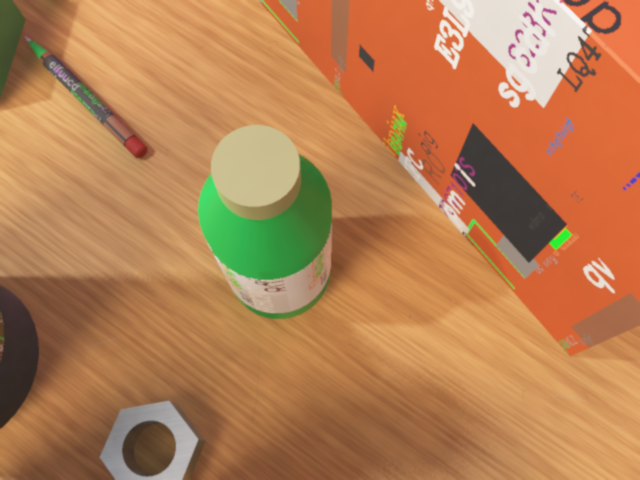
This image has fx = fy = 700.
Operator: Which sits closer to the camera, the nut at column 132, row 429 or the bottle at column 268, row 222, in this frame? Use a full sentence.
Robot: Of the bottle at column 268, row 222 and the nut at column 132, row 429, the one nearer the lens is the bottle.
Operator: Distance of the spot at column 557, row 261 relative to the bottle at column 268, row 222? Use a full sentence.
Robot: From the bottle at column 268, row 222 to the spot at column 557, row 261 it is 12.7cm.
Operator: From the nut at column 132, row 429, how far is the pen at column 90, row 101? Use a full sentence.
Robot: The estimated distance from the pen at column 90, row 101 to the nut at column 132, row 429 is 17.8cm.
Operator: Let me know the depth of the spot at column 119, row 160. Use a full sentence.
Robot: As far as I can tell, the spot at column 119, row 160 is 37.8cm from the camera.
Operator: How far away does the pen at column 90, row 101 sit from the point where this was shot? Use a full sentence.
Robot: The camera sees the pen at column 90, row 101 at a depth of 37.9cm.
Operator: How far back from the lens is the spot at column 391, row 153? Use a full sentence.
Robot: The z-distance from the camera to the spot at column 391, row 153 is 37.8cm.
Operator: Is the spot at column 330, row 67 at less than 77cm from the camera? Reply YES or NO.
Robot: YES.
